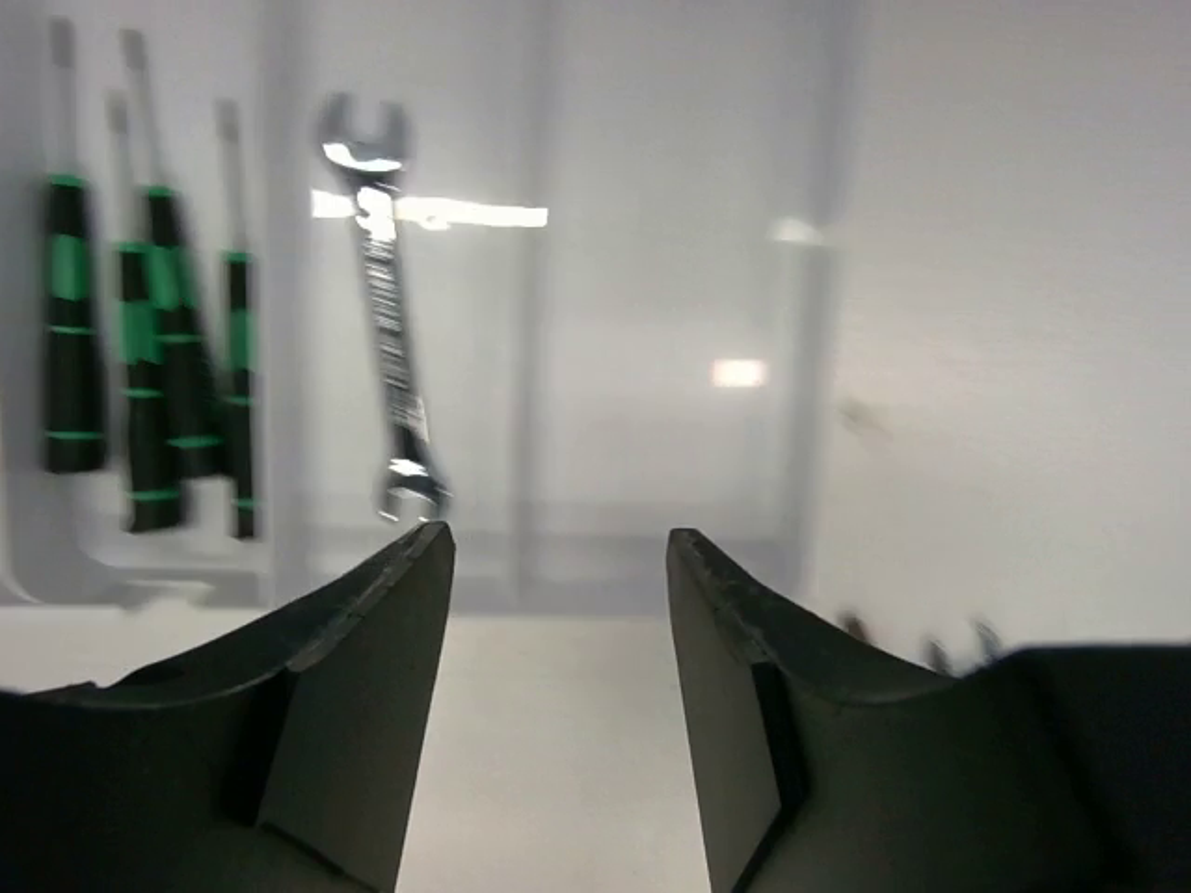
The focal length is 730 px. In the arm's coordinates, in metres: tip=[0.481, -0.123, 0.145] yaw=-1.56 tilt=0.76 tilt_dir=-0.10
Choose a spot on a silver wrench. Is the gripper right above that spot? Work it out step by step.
Silver wrench: at (369, 168)
Spot straight below the gripper: (541, 463)
Gap right in the picture ~ -0.058 m
Gap up in the picture ~ 0.101 m
Picture right, in the arm's axes = (cos(yaw), sin(yaw)) = (cos(-1.56), sin(-1.56)) = (0.011, -1.000)
Picture up, in the arm's axes = (-sin(yaw), cos(yaw)) = (1.000, 0.011)
Move = gap right * picture right + gap up * picture up = -0.058 * (0.011, -1.000) + 0.101 * (1.000, 0.011) = (0.100, 0.059) m
New position = tip + move = (0.481, -0.123) + (0.100, 0.059) = (0.581, -0.064) m
Distance to move = sqrt(0.100**2 + 0.059**2) = 0.116 m
Lined up (within 0.02 m)? 0.116 >= 0.02, so no
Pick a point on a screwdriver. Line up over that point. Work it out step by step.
Screwdriver: at (71, 400)
Spot straight below the gripper: (541, 463)
Gap right in the picture ~ -0.156 m
Gap up in the picture ~ 0.024 m
Picture right, in the arm's axes = (cos(yaw), sin(yaw)) = (cos(-1.56), sin(-1.56)) = (0.011, -1.000)
Picture up, in the arm's axes = (-sin(yaw), cos(yaw)) = (1.000, 0.011)
Move = gap right * picture right + gap up * picture up = -0.156 * (0.011, -1.000) + 0.024 * (1.000, 0.011) = (0.022, 0.156) m
New position = tip + move = (0.481, -0.123) + (0.022, 0.156) = (0.503, 0.033) m
Distance to move = sqrt(0.022**2 + 0.156**2) = 0.158 m
Lined up before moving (within 0.02 m)? 0.158 >= 0.02, so no
